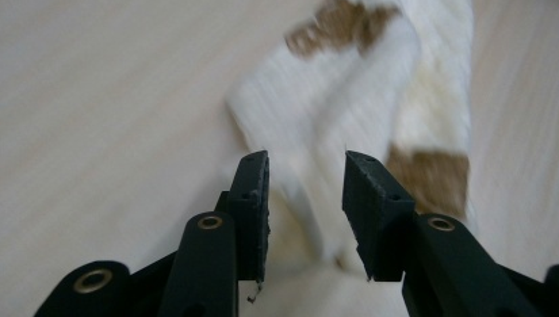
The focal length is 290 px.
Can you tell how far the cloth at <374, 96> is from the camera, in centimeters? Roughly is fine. 17 centimeters
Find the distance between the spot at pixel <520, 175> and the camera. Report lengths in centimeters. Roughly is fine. 17 centimeters
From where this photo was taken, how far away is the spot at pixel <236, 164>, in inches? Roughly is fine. 7 inches
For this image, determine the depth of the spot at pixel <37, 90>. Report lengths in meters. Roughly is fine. 0.18 meters
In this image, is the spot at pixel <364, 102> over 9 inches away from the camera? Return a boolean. false
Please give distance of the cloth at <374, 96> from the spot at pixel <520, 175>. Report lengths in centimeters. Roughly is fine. 10 centimeters
